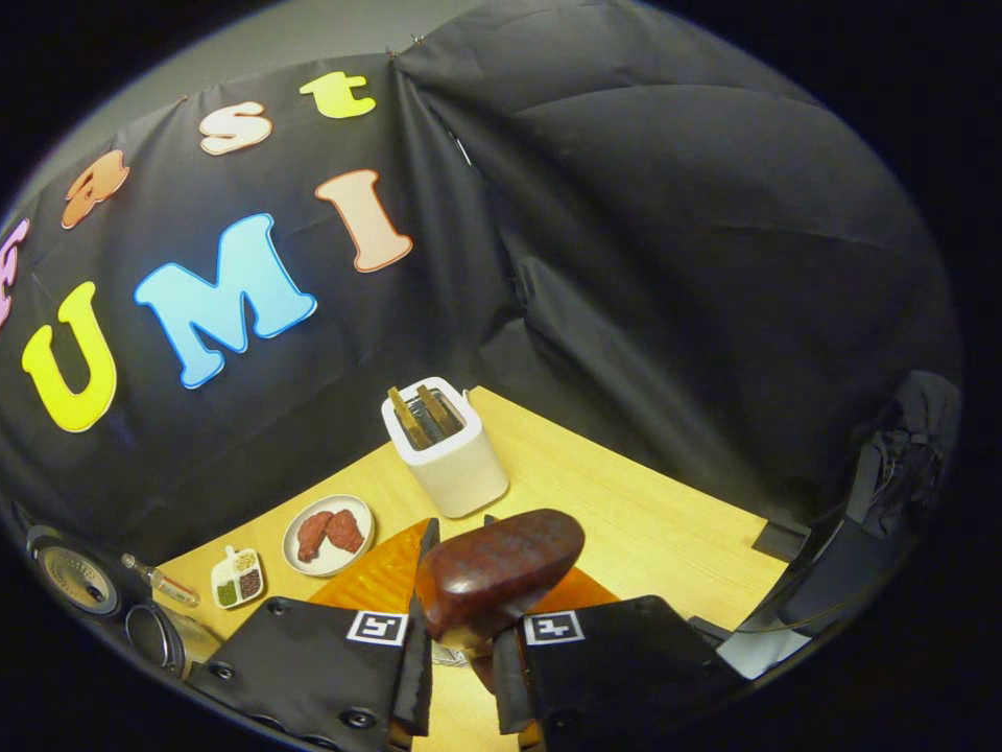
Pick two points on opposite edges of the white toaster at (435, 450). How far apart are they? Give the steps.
Real span ≈ 12.1 cm
Edge pixels: (406, 466), (483, 424)
Span in the image = √((483 − 406)² + (466 − 424)²) = 88 px
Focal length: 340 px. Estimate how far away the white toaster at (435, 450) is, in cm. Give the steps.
Depth = focal length × real span ÷ span in the image = 340 × 12.1 ÷ 88 = 46.8 cm
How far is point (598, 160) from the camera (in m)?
0.53
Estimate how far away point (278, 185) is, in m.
0.58
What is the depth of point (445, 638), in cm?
6.3
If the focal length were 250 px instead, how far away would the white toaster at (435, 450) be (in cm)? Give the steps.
Depth = focal length × real span ÷ span in the image = 250 × 12.1 ÷ 88 = 34.4 cm
